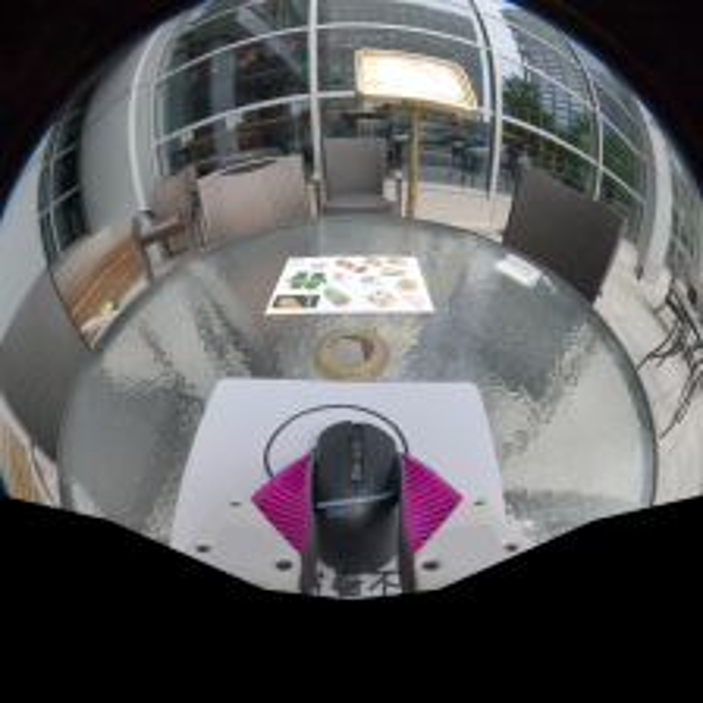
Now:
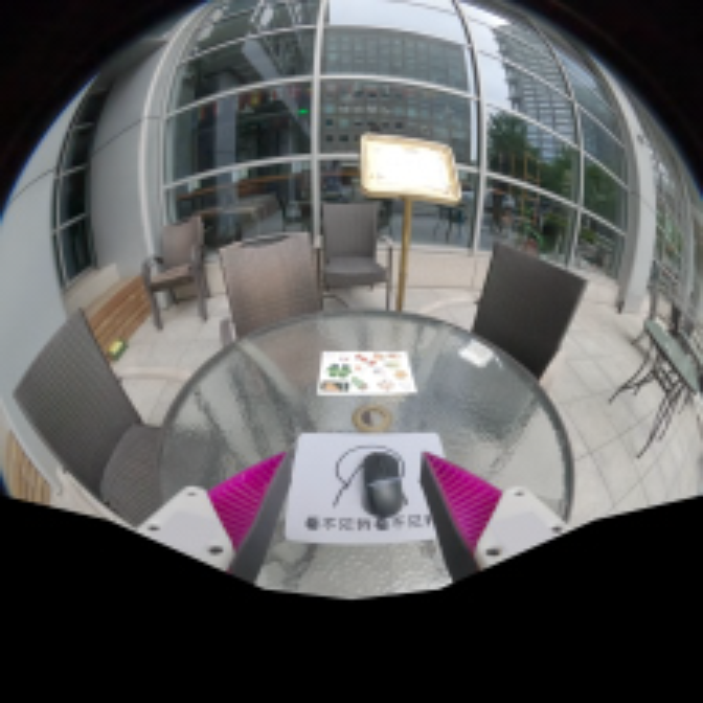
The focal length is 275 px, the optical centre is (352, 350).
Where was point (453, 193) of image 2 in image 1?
[468, 103]
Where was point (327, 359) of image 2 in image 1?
[293, 266]
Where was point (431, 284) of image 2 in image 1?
hidden
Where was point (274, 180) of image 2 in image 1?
[275, 125]
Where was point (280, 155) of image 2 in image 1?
[277, 99]
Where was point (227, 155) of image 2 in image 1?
[221, 105]
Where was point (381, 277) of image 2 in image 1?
[389, 211]
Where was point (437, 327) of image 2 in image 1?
[459, 238]
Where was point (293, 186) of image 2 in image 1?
[296, 131]
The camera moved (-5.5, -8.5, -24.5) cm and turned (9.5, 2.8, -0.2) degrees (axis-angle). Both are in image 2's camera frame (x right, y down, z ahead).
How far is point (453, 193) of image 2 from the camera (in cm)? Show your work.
Same point in image 1: (468, 103)
Lens distortion: too large to triangulate
Depth: about 97.2 cm
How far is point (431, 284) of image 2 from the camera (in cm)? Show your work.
Same point in image 1: hidden, so can't triangulate
Depth: about 297.4 cm
